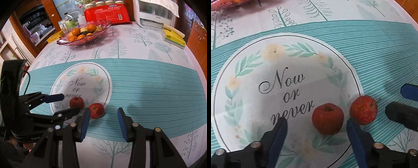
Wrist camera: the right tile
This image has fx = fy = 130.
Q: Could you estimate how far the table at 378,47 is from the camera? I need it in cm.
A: 22.2cm
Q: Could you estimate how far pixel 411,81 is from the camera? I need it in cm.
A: 20.4cm
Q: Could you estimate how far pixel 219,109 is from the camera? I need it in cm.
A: 12.3cm
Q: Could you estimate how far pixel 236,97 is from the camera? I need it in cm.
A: 13.5cm
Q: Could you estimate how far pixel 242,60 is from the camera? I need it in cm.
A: 15.7cm
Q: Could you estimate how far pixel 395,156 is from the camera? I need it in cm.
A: 6.3cm
